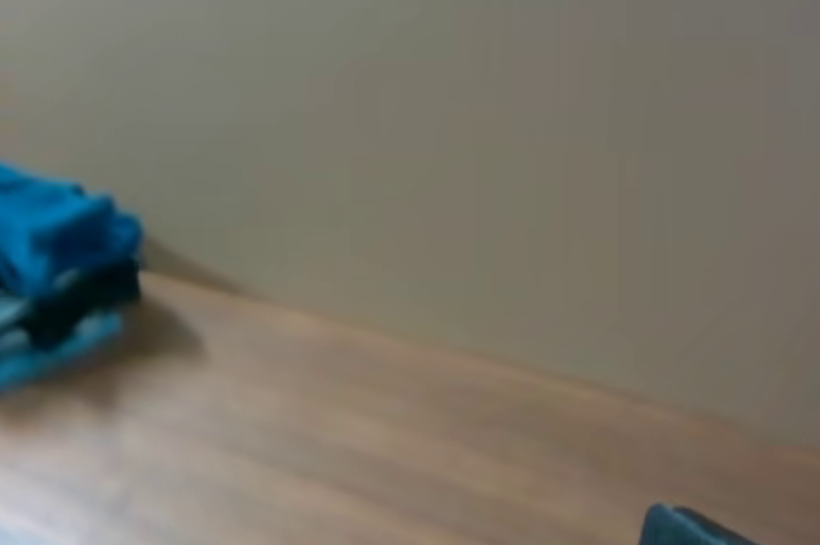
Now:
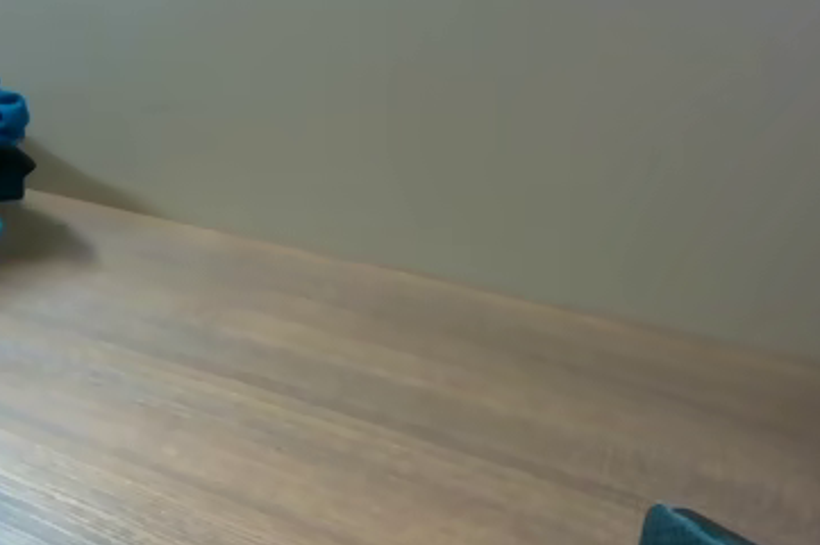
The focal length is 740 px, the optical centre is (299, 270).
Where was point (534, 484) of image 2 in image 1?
out of view
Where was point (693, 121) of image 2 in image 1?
[750, 246]
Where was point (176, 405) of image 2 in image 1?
[289, 518]
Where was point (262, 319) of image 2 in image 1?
[356, 420]
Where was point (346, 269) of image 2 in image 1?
[428, 358]
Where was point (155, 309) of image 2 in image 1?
[262, 412]
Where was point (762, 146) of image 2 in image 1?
[816, 271]
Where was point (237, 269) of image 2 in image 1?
[330, 361]
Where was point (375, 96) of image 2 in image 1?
[452, 209]
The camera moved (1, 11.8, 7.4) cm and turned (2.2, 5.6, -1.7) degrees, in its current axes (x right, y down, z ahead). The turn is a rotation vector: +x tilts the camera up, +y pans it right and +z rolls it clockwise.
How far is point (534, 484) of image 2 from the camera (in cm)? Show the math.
Same point in image 1: out of view, so can't triangulate
Depth by eye ~ 39.9 cm
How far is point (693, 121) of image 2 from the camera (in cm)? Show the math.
Same point in image 1: (750, 246)
Lens distortion: small
With the camera's turn undone = (750, 246) rotated by (-2.2, -5.6, 1.7) degrees = (656, 287)
Parallax in y = 287 - 121 = 166 px
Pixels from centre = 287 - 270 = 17 px
Depth = (focal length * move down - pixels from centre * move ahead) / parallax = (740 * 11.8 - 17 * 7.4) / 166 = (8732 - 125.8) / 166 = 8606.2 / 166 = 51.8 cm
